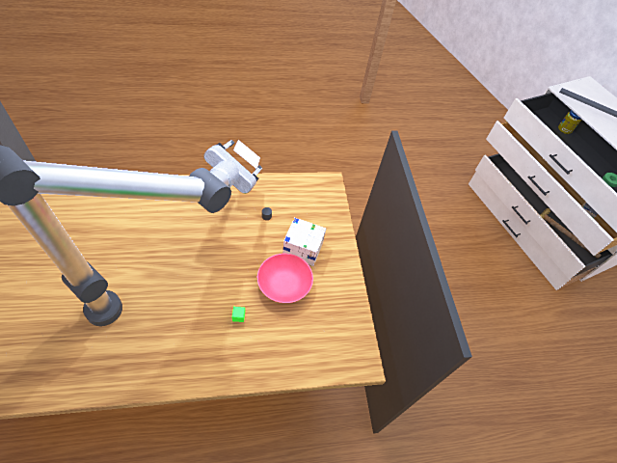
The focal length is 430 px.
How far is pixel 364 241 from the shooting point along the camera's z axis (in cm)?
176.1

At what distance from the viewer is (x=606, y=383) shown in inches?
77.43

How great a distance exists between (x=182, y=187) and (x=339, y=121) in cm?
208.1

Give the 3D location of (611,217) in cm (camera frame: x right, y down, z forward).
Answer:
(125.8, -5.8, 179.2)

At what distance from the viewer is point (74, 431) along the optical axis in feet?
5.39

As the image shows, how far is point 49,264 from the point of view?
1.21 metres

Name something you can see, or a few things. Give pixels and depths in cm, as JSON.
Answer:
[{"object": "box", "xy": [304, 240], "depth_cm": 124.3}, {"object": "bowl", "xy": [284, 278], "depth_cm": 125.5}]

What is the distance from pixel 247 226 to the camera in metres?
1.35

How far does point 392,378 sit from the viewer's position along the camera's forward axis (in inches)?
58.27

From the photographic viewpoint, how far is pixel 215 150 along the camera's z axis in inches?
41.61

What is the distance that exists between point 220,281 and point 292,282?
0.21 meters

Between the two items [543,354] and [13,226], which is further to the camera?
[543,354]

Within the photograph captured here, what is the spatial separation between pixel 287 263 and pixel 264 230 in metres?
0.15

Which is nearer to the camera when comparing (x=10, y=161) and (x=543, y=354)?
(x=10, y=161)

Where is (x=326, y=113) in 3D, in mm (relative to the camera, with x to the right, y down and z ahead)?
(117, -775, 2834)

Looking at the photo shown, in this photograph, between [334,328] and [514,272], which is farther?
[514,272]

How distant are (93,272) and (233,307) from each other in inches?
13.98

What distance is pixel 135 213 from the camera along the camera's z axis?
4.381 feet
